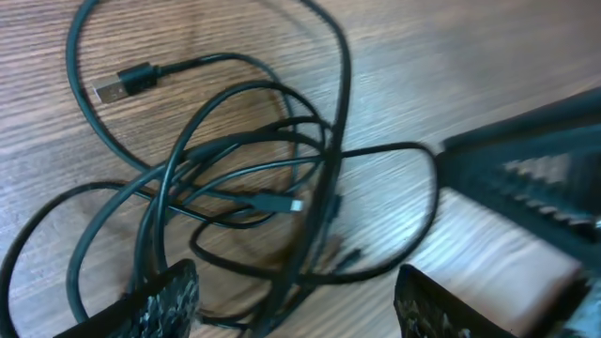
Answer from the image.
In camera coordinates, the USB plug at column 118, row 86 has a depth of six inches.
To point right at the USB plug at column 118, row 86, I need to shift four inches to the left and two inches up.
